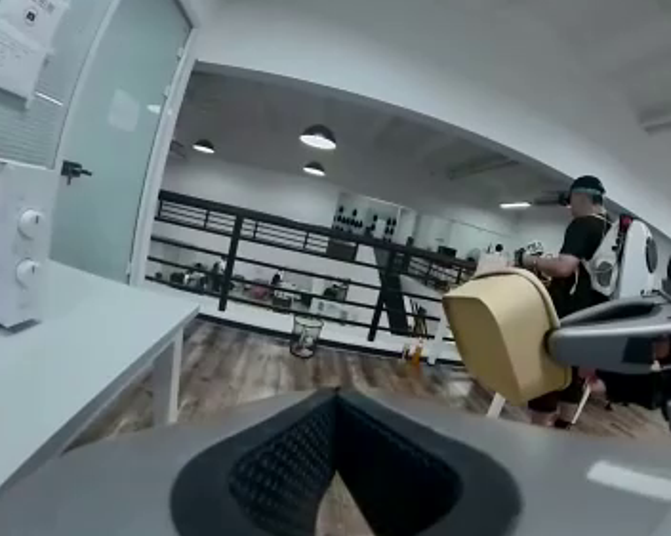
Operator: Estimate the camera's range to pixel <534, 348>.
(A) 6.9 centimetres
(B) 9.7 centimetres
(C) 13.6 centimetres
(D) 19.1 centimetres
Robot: D
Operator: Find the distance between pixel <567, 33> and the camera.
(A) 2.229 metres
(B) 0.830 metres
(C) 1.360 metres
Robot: A
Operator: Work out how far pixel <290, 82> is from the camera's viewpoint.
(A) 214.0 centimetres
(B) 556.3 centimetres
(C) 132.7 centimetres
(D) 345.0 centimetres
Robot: A
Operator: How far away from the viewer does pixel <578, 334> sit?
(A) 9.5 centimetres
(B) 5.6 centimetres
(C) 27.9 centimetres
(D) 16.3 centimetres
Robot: D
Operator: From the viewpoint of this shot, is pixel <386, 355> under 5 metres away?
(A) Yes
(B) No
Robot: A
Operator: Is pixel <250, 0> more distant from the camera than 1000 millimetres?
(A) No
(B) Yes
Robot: B
